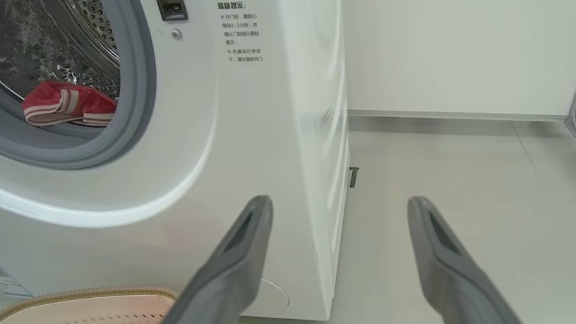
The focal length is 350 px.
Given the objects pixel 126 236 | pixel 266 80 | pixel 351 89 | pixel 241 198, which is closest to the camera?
pixel 266 80

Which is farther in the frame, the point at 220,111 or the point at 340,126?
the point at 340,126

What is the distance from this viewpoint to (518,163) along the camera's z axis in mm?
751

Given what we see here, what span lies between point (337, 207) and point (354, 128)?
43.1 cm

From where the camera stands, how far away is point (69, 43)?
0.61m

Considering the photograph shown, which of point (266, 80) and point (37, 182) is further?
point (37, 182)

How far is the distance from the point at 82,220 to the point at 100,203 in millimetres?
34

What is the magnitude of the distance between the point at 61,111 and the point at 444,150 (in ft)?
2.49

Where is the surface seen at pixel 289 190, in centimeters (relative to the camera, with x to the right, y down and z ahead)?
(0.2, 2.8, 34.3)

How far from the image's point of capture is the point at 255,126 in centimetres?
30.4

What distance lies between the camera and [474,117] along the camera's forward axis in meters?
0.82

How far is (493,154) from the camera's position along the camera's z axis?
789 mm

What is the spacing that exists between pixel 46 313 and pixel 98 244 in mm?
110

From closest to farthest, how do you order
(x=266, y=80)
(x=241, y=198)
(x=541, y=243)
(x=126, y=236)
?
(x=266, y=80)
(x=241, y=198)
(x=126, y=236)
(x=541, y=243)

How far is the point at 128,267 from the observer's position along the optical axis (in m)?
0.47

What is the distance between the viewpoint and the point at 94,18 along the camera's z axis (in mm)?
639

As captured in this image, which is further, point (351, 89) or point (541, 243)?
point (351, 89)

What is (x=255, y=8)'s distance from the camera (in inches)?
9.74

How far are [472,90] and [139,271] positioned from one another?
762 millimetres

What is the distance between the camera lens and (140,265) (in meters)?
0.46

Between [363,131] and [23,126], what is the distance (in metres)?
0.72

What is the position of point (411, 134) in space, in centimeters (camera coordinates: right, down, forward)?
(32.5, -7.3, 89.8)

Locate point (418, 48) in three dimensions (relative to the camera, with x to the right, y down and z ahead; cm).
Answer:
(28.8, -25.2, 75.5)
